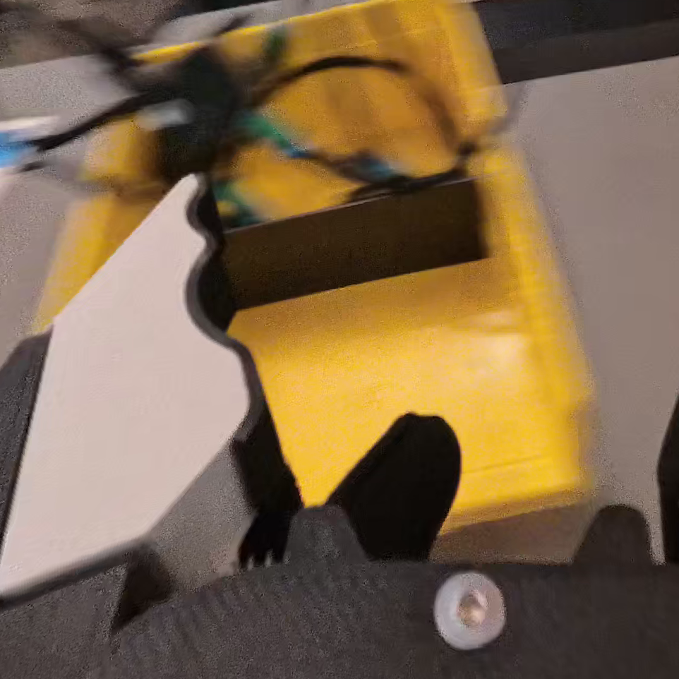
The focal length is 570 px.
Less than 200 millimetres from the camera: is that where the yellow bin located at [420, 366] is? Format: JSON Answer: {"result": false}
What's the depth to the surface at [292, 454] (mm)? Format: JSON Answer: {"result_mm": 336}
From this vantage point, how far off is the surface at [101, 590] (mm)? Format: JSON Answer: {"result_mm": 67}
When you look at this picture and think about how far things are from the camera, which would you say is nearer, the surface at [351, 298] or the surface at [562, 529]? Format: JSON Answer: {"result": "surface at [562, 529]"}
